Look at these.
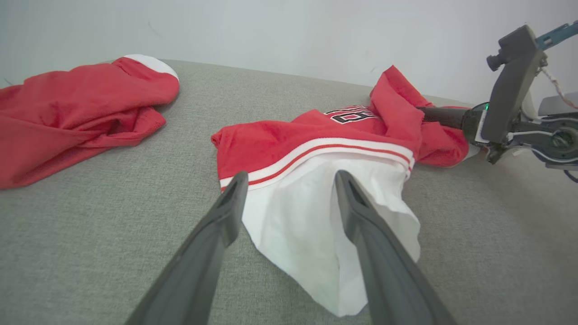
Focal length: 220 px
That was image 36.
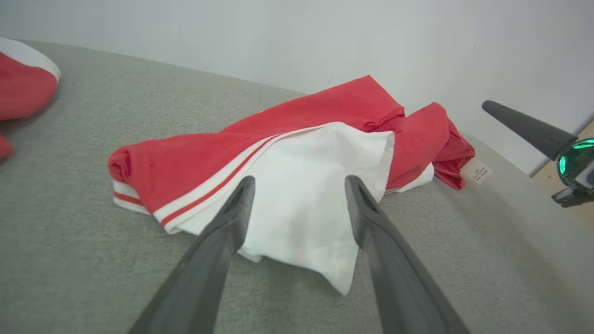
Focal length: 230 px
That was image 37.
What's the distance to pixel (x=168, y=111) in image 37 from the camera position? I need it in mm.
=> About 226 mm
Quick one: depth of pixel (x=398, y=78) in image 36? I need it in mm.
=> About 293 mm
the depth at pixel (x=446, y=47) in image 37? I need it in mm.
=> About 606 mm
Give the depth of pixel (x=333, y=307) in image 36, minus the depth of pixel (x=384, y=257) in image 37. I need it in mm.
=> 65 mm
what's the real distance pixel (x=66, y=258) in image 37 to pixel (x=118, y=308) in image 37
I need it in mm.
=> About 40 mm
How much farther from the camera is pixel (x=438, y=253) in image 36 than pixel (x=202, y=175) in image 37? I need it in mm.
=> 23 mm
